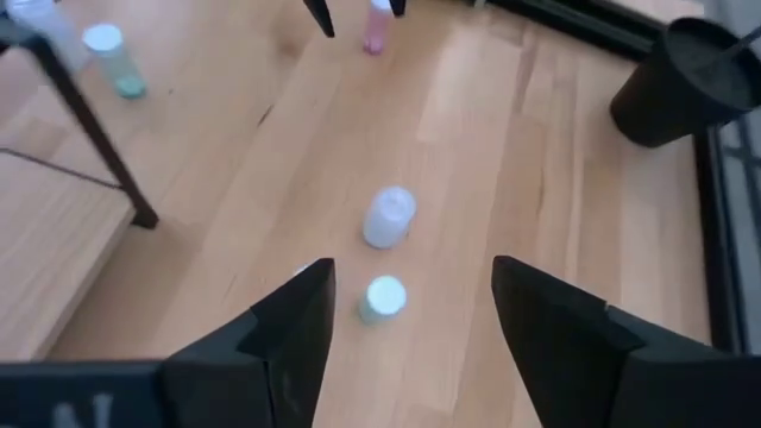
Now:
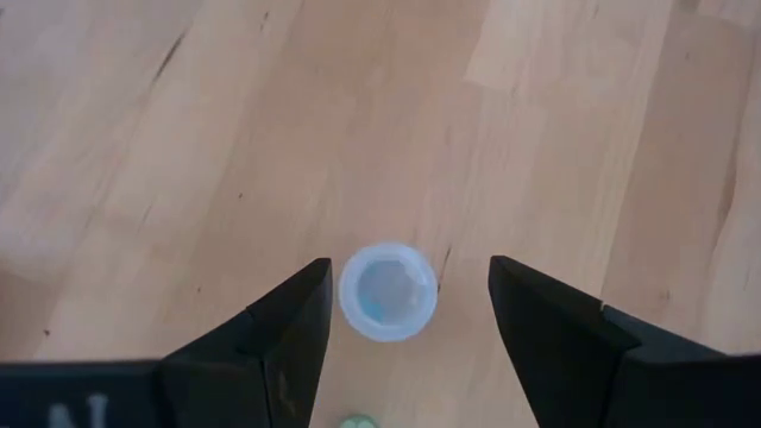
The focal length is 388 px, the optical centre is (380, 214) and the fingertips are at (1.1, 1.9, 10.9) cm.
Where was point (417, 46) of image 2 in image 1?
[391, 120]
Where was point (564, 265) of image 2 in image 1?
[469, 223]
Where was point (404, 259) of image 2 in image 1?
[398, 199]
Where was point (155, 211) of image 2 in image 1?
[259, 189]
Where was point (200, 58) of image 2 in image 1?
[281, 119]
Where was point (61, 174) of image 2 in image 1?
[204, 172]
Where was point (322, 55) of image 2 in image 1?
[344, 121]
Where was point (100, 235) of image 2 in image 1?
[229, 201]
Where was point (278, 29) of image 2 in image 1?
[321, 108]
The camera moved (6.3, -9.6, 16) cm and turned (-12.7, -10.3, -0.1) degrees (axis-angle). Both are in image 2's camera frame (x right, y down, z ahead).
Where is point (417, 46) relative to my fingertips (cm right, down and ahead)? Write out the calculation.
Same point in image 1: (391, 120)
Lens distortion: small
With the camera's turn undone = (391, 120) rotated by (12.7, 10.3, 0.1) degrees = (467, 18)
Shift in x = 467 − 417 = 50 px
Pixels from centre = 467 − 380 = 87 px
Depth = (focal length × move right − pixels from centre × move ahead) / shift = (388 × 6.3 − 87 × 16) / 50 = (2444.4 − 1392) / 50 = 1052.4 / 50 = 21.0 cm
Right of the camera = (x − centre x) × depth / focal length = (417 − 380) × 21.0 / 388 = 2.0 cm
Down from the camera = (y − centre y) × depth / focal length = (46 − 214) × 21.0 / 388 = -9.1 cm
From the fingertips = (right, down, depth) − fingertips = (2.0, -9.1, 21.0) − (1.1, 1.9, 10.9) = (0.9, -11.0, 10.1) cm
Would the fingertips close on that exact spot? no
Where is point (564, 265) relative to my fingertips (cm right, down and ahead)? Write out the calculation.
Same point in image 1: (469, 223)
Lens distortion: small
With the camera's turn undone = (469, 223) rotated by (12.7, 10.3, 0.1) degrees = (549, 134)
Shift in y = 134 − 265 = -131 px
Pixels from centre = 134 − 214 = -80 px
Depth = (focal length × move down − pixels from centre × move ahead) / shift = (388 × (-9.6) − (-80) × 16) / (-131) = (-3724.8 − (-1280)) / (-131) = -2444.8 / (-131) = 18.7 cm
Right of the camera = (x − centre x) × depth / focal length = (564 − 380) × 18.7 / 388 = 8.9 cm
Down from the camera = (y − centre y) × depth / focal length = (265 − 214) × 18.7 / 388 = 2.5 cm
From the fingertips = (right, down, depth) − fingertips = (8.9, 2.5, 18.7) − (1.1, 1.9, 10.9) = (7.8, 0.6, 7.8) cm
Would the fingertips close on that exact spot? no
